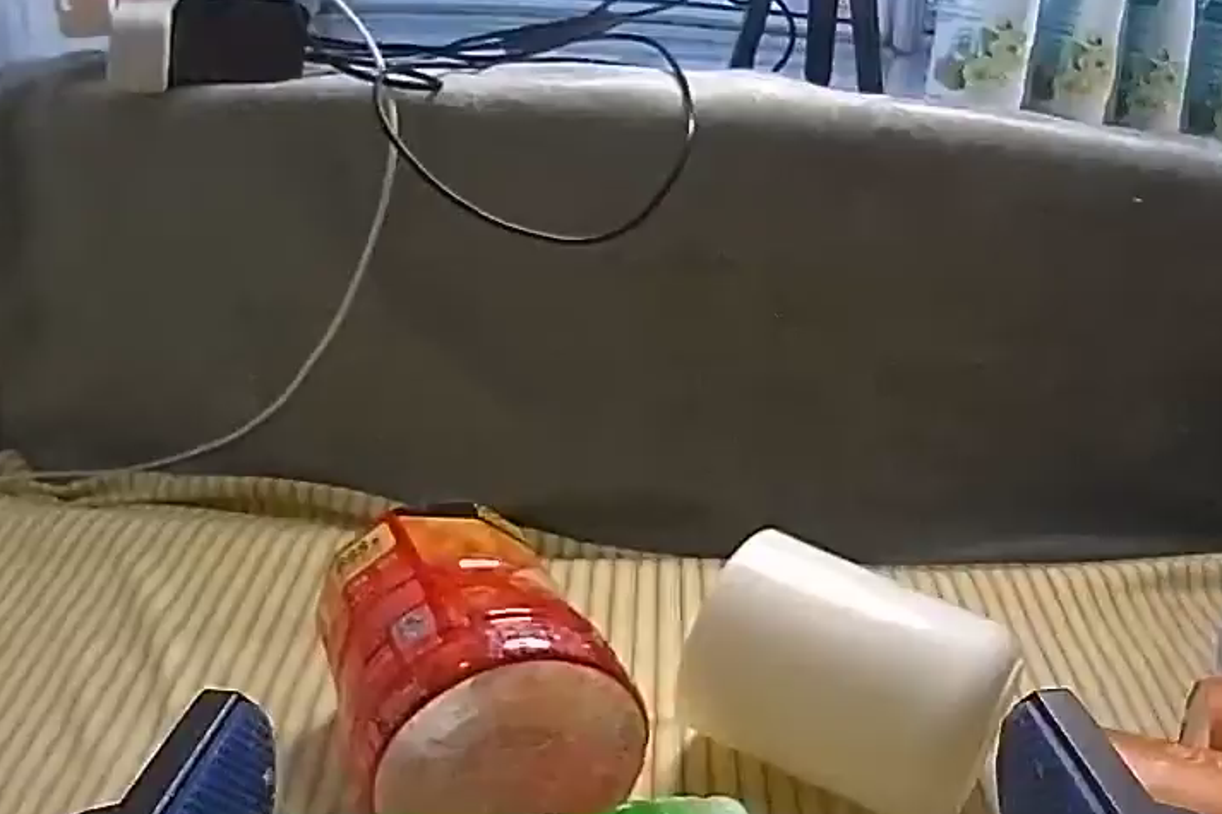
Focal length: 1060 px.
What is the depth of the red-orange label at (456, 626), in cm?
30.0
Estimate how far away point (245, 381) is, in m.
0.48
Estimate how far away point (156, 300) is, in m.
0.46
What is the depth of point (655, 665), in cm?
38.5
